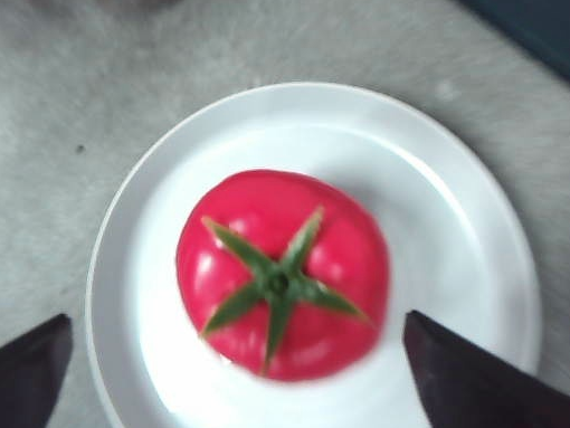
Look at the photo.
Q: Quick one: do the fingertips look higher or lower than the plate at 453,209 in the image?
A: Lower
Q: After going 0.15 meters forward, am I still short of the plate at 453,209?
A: No
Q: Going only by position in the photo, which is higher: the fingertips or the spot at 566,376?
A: The fingertips
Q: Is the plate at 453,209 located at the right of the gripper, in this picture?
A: Yes
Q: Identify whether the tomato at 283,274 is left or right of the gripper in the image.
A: Right
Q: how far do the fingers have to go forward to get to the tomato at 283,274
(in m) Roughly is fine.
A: 0.04 meters
